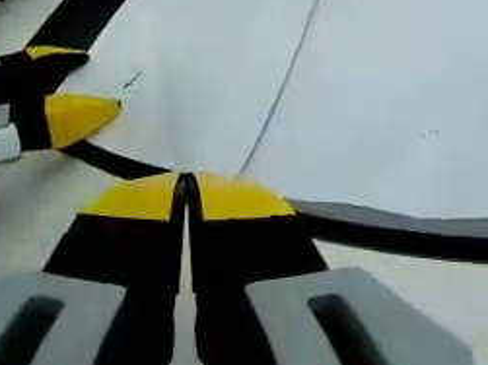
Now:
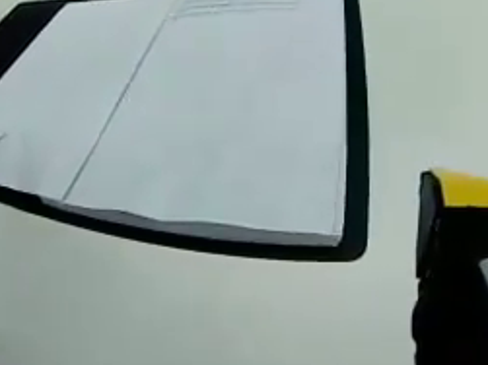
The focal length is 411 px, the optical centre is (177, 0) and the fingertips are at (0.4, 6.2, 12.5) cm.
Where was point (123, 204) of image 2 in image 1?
[356, 198]
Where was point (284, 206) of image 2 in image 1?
out of view
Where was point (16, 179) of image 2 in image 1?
[159, 148]
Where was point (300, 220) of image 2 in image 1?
out of view
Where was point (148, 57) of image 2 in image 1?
out of view
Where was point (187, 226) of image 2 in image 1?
[470, 221]
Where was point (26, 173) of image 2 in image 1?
[173, 136]
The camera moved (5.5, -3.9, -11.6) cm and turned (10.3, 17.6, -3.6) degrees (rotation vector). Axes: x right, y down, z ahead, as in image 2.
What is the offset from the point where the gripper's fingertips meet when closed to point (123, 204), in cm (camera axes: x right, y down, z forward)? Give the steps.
In image 1: (356, 198)
Lens distortion: too large to triangulate
Depth ≈ 24.7 cm
Right of the camera ≈ -3.6 cm
Down from the camera ≈ 13.6 cm
From the fingertips = (right, down, depth) - fingertips = (-3.6, 13.6, 24.7) - (0.4, 6.2, 12.5) = (-4.0, 7.4, 12.2) cm
Between the fingers? no
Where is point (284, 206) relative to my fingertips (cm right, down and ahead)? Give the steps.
In image 1: out of view, so can't triangulate
Depth ≈ 21.4 cm
Right of the camera ≈ 6.3 cm
Down from the camera ≈ 12.2 cm
From the fingertips = (right, down, depth) - fingertips = (6.3, 12.2, 21.4) - (0.4, 6.2, 12.5) = (5.9, 6.0, 8.9) cm
Between the fingers? no
